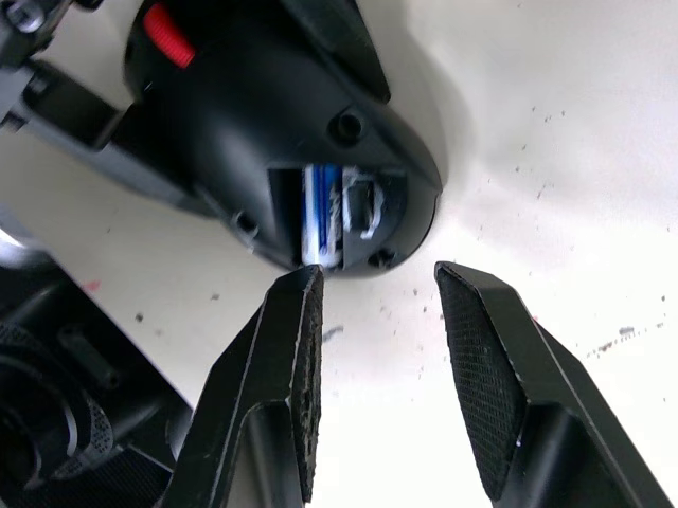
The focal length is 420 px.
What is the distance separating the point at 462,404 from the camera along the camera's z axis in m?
0.086

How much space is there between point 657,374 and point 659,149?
0.072 metres

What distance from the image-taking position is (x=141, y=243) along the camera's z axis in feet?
0.523

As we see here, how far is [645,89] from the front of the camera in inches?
4.23

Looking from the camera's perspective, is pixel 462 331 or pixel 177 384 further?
pixel 177 384

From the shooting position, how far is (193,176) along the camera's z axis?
0.405ft

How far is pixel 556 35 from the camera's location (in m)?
0.107

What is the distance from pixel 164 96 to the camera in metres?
0.116

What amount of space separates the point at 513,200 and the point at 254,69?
0.083m

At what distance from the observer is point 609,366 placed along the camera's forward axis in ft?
0.440

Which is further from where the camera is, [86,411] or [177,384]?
[86,411]

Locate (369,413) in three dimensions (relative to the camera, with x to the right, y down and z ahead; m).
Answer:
(0.012, 0.063, 0.162)

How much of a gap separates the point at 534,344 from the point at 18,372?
340mm

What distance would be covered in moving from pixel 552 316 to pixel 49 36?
0.162 m

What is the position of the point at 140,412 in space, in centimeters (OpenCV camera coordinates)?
(-15.0, 12.2, 31.2)

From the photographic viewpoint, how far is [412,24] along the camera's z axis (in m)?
0.115

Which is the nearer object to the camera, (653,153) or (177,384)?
(653,153)

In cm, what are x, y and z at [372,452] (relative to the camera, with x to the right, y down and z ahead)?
(1.4, 8.2, 16.8)

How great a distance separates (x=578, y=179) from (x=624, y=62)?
31mm

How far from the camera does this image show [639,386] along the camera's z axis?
0.134 metres

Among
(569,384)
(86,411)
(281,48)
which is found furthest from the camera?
(86,411)

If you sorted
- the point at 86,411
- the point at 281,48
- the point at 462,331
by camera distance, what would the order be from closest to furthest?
1. the point at 462,331
2. the point at 281,48
3. the point at 86,411

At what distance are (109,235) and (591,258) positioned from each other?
171 millimetres
